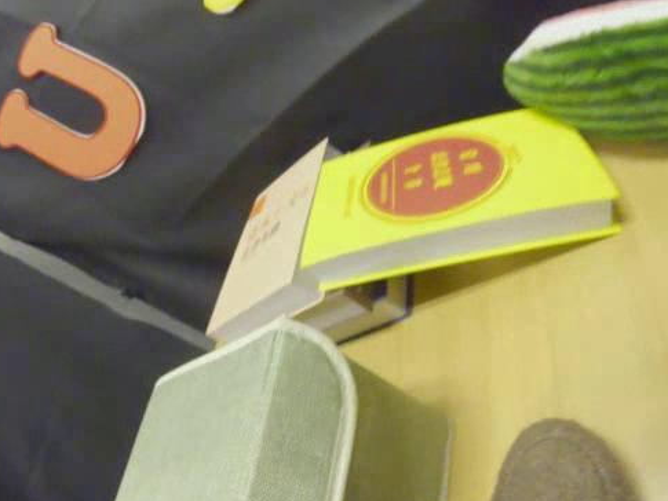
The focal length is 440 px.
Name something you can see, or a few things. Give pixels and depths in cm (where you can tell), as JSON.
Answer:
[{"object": "plush watermelon slice", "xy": [652, 65]}, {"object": "yellow book", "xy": [457, 190], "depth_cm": 37.2}]

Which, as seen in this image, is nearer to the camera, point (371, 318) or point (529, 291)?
point (529, 291)

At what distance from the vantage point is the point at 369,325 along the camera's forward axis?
17.72 inches

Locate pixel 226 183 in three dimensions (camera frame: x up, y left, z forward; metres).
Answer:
(0.135, 0.176, 0.732)

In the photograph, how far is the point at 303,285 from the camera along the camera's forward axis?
0.401 meters

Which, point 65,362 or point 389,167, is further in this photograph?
point 65,362

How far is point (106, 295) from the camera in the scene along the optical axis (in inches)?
38.67

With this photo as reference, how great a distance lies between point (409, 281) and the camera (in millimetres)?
462

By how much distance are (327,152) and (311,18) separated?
0.222 m

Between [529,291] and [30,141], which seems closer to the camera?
[529,291]

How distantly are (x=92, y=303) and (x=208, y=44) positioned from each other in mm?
733

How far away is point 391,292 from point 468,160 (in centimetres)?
16.7

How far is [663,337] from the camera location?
22.5 centimetres

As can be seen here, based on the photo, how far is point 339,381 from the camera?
0.726 feet

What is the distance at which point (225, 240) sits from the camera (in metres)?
0.829

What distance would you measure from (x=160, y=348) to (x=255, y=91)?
71.7cm

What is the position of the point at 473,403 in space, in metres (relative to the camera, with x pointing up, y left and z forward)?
(-0.126, -0.108, 0.304)

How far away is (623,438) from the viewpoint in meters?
0.201
